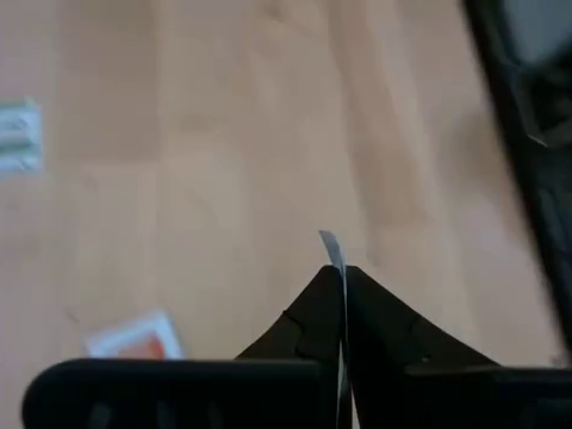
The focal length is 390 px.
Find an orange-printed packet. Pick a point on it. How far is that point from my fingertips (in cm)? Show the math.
Where the fingertips would meet: pixel (328, 284), depth ~ 11.0 cm
Orange-printed packet: pixel (142, 340), depth ~ 15.6 cm
Ahead = object depth - fingertip depth = 15.6 - 11.0 = 4.6 cm
Right of the fingertips ~ -7.1 cm
Down from the fingertips ~ 3.1 cm
Distance = sqrt(ahead**2 + right**2 + down**2) = sqrt(4.6**2 + (-7.1)**2 + 3.1**2) = 9.0 cm
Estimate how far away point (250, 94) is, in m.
0.20
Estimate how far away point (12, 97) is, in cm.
17.5
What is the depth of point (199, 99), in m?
0.19
